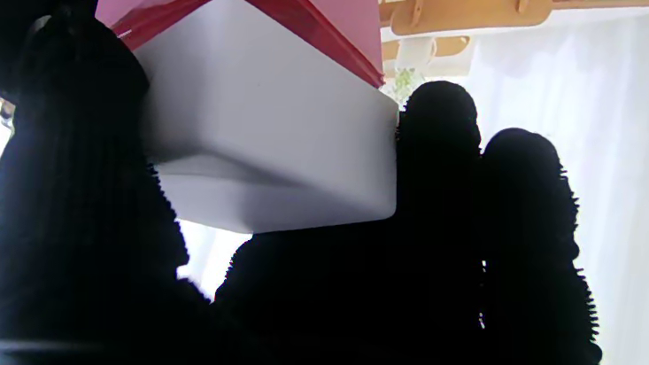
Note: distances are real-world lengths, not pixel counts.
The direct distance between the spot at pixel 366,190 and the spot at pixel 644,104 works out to 351 millimetres.
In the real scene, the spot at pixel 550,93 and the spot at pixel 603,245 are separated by 132 millimetres, point to point.
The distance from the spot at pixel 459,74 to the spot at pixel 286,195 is 408 millimetres.
